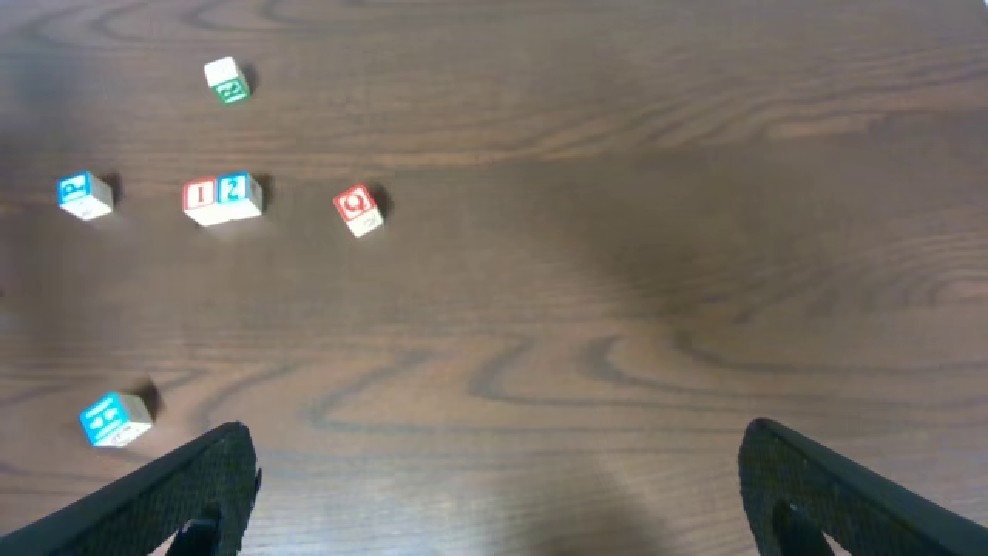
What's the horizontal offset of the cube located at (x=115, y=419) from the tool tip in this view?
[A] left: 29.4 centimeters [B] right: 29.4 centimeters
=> A
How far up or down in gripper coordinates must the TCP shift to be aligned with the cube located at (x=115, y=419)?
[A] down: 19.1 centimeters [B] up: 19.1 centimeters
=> A
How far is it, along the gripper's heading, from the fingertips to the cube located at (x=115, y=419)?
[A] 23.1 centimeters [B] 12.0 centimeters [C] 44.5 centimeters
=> A
